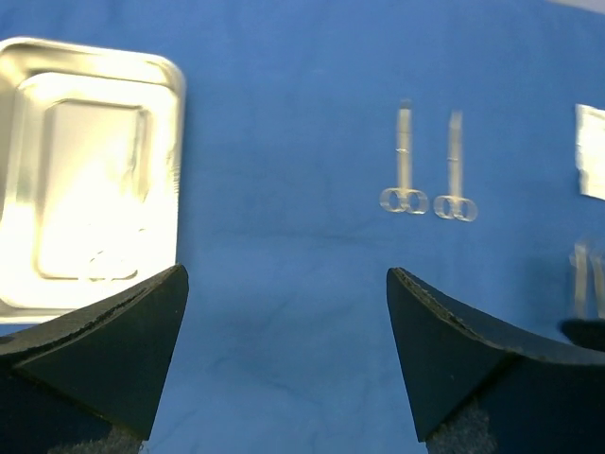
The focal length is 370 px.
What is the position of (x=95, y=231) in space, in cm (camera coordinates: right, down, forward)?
(-19.4, 0.0, 34.9)

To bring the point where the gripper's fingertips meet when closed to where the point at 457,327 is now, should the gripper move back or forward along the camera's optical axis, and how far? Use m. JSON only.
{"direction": "back", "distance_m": 0.064}

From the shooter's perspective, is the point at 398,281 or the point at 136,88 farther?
the point at 136,88

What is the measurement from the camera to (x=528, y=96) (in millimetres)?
485

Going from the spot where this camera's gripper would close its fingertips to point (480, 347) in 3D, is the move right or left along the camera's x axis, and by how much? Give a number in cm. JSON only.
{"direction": "right", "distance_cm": 4.0}

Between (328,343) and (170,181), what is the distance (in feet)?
0.75

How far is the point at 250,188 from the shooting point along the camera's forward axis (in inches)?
15.27

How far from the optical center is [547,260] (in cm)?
46.1

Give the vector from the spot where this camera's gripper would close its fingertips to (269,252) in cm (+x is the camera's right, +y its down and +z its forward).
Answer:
(-2.7, 0.4, 23.5)

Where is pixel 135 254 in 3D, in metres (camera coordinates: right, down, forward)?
(-0.158, 0.023, 0.354)

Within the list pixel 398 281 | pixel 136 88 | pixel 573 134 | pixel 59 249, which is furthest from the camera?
pixel 573 134

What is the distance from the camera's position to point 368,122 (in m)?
0.43

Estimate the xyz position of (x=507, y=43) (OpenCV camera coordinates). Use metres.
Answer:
(0.274, -0.249, 0.488)

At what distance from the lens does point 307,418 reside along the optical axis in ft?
1.22

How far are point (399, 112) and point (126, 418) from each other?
1.387 ft

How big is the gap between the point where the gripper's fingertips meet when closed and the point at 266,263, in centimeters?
23.5

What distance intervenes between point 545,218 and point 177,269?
48.7 cm

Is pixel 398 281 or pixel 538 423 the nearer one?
pixel 538 423

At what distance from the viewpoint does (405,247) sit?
0.42m

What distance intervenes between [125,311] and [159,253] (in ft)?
0.91

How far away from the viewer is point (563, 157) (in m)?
0.48

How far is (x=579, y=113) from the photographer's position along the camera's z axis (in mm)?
498

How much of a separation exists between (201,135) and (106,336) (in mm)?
324

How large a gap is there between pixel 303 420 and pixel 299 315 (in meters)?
0.10

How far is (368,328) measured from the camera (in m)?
0.40

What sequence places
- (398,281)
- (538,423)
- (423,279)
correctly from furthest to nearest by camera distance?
(423,279) > (398,281) > (538,423)

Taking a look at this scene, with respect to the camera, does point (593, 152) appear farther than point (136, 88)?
Yes
